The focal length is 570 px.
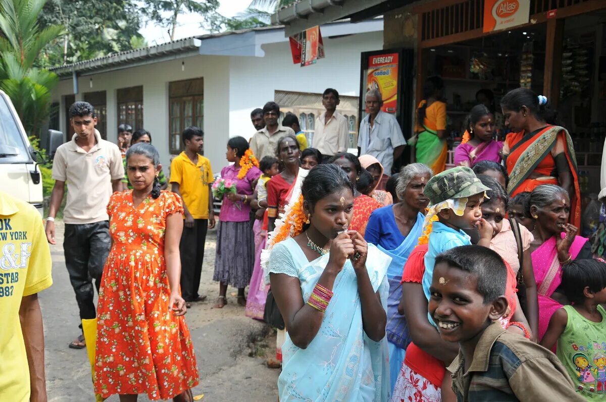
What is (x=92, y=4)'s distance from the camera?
24.8m

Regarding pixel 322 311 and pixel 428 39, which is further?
pixel 428 39

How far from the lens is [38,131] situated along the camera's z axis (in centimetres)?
1383

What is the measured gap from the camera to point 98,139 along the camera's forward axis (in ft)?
18.7

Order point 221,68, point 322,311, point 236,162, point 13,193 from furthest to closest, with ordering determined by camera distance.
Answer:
point 221,68, point 236,162, point 13,193, point 322,311

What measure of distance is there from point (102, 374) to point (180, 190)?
345 centimetres

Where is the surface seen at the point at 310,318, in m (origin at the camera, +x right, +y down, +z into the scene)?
(0.03, 0.49, 2.39)

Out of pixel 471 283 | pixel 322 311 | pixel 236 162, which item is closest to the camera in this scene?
pixel 471 283

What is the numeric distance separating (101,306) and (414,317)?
230cm

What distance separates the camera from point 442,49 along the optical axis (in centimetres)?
790

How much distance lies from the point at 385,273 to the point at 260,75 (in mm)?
10804

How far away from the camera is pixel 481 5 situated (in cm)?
648

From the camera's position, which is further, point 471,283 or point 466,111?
point 466,111

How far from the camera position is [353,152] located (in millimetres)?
13289

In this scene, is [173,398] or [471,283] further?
[173,398]

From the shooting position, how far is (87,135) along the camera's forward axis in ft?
18.1

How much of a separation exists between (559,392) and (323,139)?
6987mm

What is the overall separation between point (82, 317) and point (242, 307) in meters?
1.94

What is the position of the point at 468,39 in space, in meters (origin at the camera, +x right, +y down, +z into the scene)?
(1.95, -1.90, 6.73)

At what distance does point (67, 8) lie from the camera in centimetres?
2425

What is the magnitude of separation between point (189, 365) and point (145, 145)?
1558 millimetres

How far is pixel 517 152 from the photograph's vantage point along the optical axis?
464 centimetres

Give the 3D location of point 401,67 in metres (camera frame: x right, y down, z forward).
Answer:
(1.29, -1.74, 7.49)
